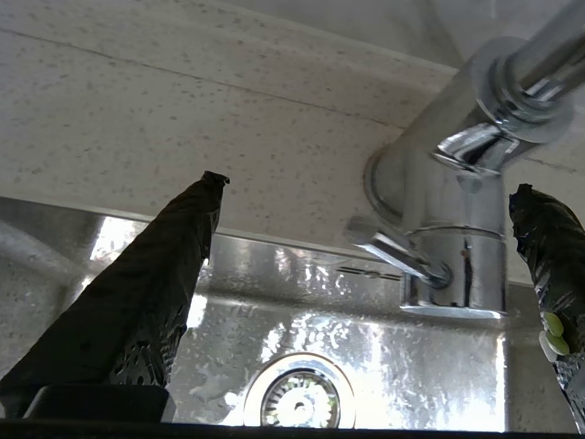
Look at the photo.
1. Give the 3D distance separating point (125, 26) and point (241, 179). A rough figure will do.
about 9 centimetres
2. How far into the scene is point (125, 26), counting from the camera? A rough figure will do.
about 20 centimetres
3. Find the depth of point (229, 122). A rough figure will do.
about 22 centimetres
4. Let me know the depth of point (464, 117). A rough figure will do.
about 14 centimetres
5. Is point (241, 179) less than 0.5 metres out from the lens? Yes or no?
yes
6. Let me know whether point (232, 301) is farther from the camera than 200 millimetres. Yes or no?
yes
